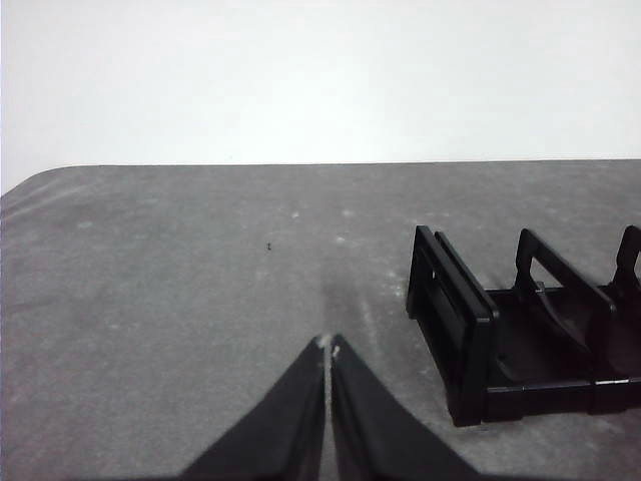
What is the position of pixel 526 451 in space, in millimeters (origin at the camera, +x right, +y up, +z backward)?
(113, -119, -259)

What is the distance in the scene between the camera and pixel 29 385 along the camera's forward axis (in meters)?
0.300

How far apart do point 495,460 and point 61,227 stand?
48.8 centimetres

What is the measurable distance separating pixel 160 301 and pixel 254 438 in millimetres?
337

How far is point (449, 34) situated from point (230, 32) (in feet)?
1.020

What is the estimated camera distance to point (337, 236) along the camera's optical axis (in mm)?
499

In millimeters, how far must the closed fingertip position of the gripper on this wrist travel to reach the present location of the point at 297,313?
252

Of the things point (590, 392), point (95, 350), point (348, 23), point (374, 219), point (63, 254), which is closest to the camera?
point (590, 392)

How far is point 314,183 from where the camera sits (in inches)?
25.53

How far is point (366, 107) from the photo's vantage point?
698mm

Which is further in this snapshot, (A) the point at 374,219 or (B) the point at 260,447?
(A) the point at 374,219

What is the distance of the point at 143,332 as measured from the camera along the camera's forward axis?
1.149ft

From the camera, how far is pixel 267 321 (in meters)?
0.363

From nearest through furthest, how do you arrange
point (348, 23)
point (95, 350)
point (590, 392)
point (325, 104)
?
1. point (590, 392)
2. point (95, 350)
3. point (348, 23)
4. point (325, 104)

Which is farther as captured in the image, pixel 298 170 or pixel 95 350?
pixel 298 170

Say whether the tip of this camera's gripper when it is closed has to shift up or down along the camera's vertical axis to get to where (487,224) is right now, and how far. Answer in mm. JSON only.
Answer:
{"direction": "up", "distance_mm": 48}

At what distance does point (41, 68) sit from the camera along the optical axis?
0.644 m

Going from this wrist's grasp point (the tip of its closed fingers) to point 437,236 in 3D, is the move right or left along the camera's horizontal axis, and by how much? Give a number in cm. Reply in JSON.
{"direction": "right", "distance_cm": 7.9}

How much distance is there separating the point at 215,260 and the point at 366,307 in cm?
16.2

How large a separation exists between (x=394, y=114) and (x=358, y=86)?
71 mm

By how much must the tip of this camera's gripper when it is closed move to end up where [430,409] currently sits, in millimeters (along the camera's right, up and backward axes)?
(63, -76, -163)

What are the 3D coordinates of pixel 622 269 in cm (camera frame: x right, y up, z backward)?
(23.5, -2.2, -36.5)

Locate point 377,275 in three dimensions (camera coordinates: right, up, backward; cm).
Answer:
(4.6, -3.2, -42.8)

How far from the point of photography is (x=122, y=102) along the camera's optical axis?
0.671 m

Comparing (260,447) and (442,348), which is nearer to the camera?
(260,447)

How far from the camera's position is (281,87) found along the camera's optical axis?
676 millimetres

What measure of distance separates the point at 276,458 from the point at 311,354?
0.122 feet
